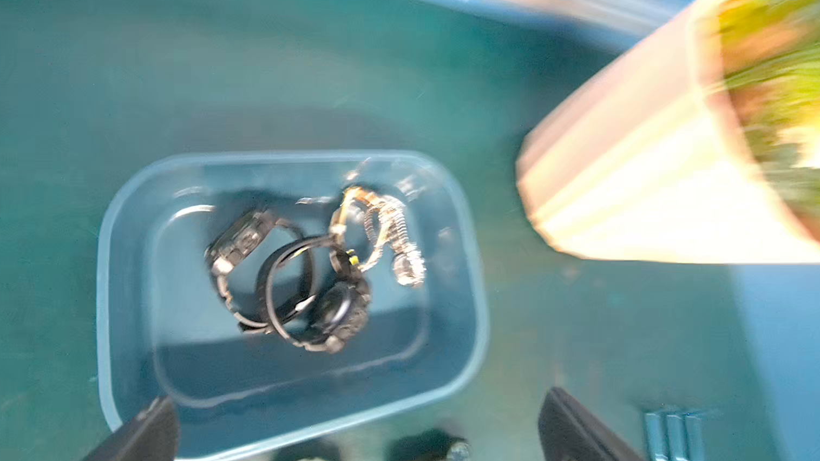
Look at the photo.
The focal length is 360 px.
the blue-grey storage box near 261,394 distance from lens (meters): 0.26
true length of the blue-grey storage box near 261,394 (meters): 0.24
